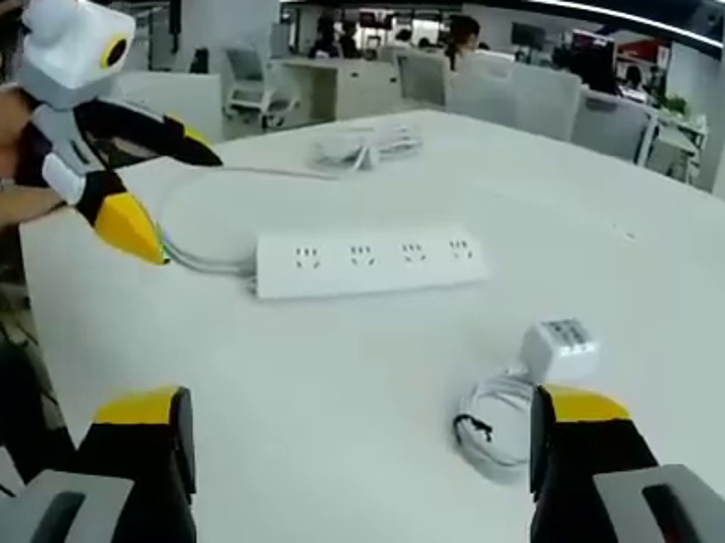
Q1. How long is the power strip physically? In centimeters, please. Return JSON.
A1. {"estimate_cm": 19.8}

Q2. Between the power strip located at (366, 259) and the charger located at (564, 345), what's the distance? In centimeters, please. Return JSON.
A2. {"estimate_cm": 17.2}

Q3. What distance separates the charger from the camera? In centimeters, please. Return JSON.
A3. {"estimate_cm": 21.5}

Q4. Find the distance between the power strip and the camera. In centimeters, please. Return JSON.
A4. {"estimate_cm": 32.3}

